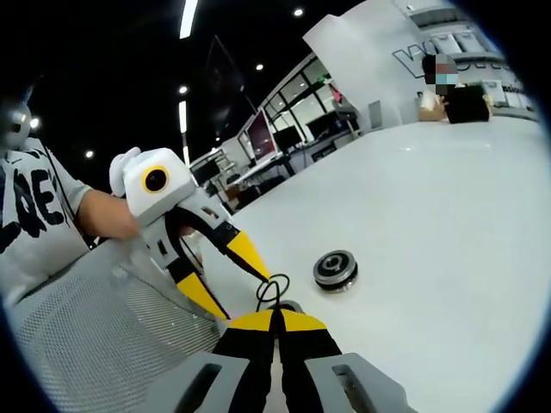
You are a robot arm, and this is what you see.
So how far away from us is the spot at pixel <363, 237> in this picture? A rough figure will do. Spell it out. two hundred millimetres
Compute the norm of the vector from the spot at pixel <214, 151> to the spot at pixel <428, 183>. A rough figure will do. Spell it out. four thousand seven hundred ninety millimetres
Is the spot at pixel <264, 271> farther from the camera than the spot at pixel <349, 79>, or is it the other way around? the spot at pixel <349, 79>
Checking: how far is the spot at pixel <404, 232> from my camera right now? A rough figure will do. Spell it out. one hundred sixty-seven millimetres
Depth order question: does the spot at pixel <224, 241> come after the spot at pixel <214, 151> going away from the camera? no
